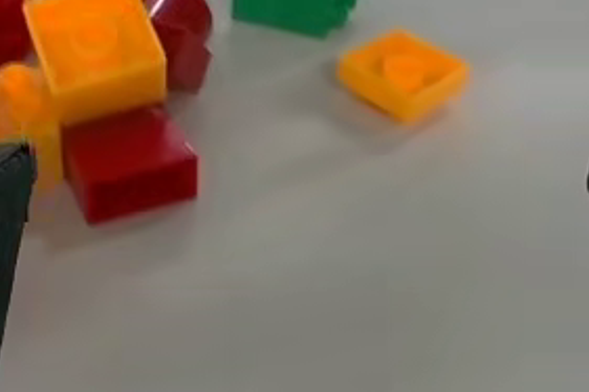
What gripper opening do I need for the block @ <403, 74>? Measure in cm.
3.6 centimeters
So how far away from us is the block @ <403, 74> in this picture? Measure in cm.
26.4 centimeters
